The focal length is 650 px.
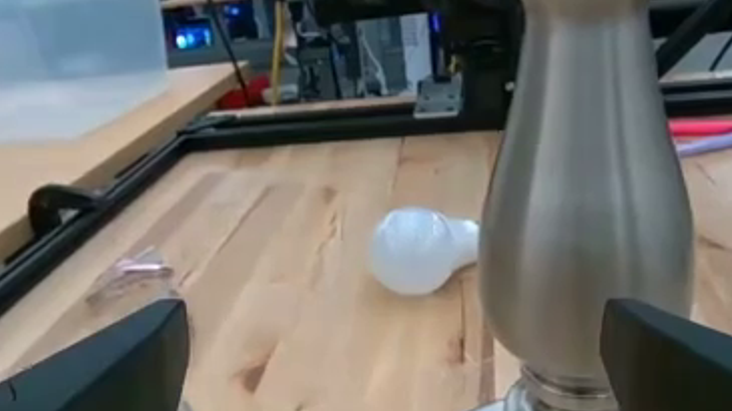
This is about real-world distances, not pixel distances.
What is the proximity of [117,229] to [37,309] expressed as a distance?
4.62 inches

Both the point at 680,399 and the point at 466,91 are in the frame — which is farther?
the point at 466,91

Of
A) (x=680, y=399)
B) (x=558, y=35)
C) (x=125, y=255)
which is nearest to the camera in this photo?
(x=680, y=399)

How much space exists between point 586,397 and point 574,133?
0.250 feet

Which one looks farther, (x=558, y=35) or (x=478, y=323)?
(x=478, y=323)

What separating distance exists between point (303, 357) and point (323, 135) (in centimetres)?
38.0

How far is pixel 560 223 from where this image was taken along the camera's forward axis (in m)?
0.156

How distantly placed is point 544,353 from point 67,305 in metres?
0.380

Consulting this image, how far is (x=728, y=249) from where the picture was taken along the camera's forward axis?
0.408 m

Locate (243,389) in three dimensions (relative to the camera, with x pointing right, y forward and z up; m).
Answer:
(-0.065, 0.340, -0.098)

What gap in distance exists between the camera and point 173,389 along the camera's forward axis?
10.3 centimetres

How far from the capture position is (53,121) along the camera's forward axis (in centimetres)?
80.5

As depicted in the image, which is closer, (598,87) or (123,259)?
(598,87)

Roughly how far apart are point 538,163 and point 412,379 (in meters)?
0.203

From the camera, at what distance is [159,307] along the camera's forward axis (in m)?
0.101

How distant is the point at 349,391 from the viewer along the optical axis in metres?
0.330

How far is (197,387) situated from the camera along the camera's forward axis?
0.347m

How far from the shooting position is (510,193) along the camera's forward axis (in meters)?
0.164

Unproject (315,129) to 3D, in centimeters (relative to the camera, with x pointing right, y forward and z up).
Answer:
(-5.5, 70.4, 8.2)

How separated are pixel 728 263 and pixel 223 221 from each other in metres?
0.369

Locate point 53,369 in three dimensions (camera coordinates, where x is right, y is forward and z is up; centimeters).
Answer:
(-3.8, 7.7, -2.0)

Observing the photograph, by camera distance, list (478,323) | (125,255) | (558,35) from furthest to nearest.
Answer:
(125,255) → (478,323) → (558,35)

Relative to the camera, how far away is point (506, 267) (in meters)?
0.168
